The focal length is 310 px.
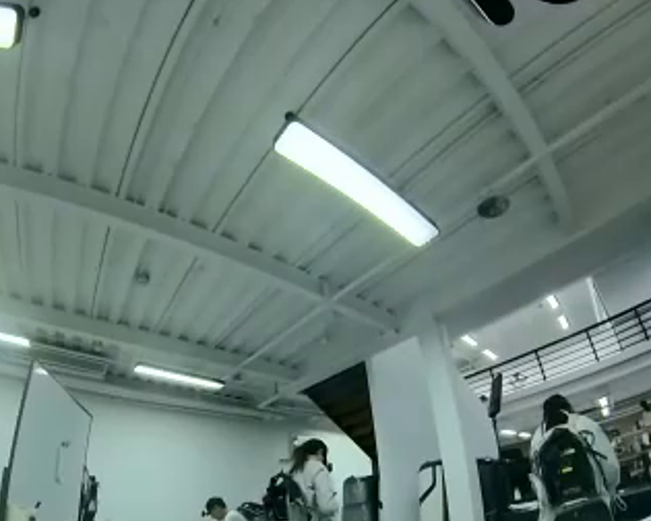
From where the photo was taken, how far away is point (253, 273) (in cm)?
231.3

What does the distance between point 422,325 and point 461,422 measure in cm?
97.4

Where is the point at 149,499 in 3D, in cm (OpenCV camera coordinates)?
(-225.4, 302.9, 281.3)

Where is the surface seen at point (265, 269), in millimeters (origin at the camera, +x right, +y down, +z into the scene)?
(-442, 60, 2346)

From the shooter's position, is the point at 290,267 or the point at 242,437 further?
the point at 242,437

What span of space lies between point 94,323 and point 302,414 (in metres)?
3.534

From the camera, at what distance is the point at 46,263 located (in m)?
2.038

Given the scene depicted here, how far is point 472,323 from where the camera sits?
3128mm

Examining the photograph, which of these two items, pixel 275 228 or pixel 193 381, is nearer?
pixel 275 228

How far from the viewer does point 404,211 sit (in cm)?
190.2

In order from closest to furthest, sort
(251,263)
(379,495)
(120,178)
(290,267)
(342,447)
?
1. (120,178)
2. (251,263)
3. (290,267)
4. (379,495)
5. (342,447)

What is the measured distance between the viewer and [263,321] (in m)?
3.168

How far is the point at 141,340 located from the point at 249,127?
96.52 inches

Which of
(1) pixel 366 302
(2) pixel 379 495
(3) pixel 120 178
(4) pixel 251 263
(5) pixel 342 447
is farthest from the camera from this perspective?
(5) pixel 342 447

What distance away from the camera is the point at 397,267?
2.769 m

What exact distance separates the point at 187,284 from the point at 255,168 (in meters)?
1.251

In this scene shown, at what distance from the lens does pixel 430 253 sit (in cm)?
267.1

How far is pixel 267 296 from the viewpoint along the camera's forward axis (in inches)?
113.41

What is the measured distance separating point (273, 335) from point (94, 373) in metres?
2.310

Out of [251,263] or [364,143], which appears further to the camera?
[251,263]

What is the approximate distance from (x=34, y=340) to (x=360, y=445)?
487.8cm

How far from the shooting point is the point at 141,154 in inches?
67.04

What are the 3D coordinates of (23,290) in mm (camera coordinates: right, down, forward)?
(-2809, 62, 2165)
